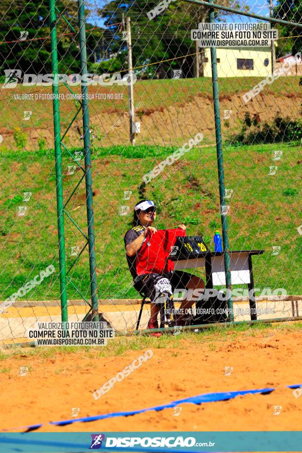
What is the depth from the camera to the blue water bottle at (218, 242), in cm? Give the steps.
Edges: (217, 230), (219, 252)
True span parallel to the image plane ~ 29.6 cm
Span in the image = sqrt((219 - 217)**2 + (252 - 230)**2) = 22 px
Focal length ~ 1090 px
Depth = focal length * true span / span in the image = 1090 * 29.6 / 22 = 1466.5 cm
